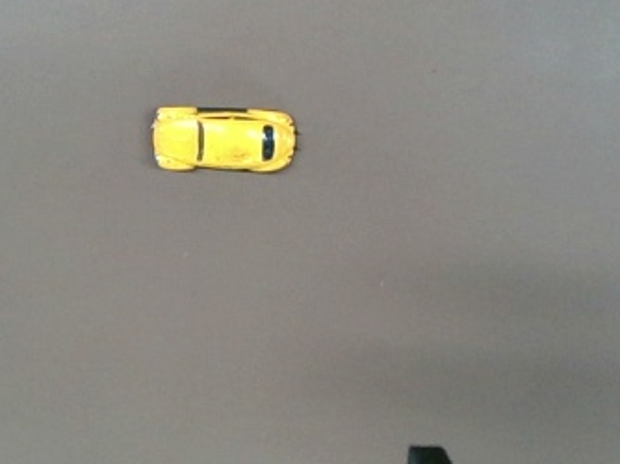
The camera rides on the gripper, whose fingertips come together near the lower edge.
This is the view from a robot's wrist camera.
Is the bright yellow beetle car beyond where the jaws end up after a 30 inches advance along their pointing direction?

No.

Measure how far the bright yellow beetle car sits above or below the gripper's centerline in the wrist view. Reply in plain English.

The up/down move of the end effector in its own frame that lines it up with the bright yellow beetle car is 2.4 inches up.

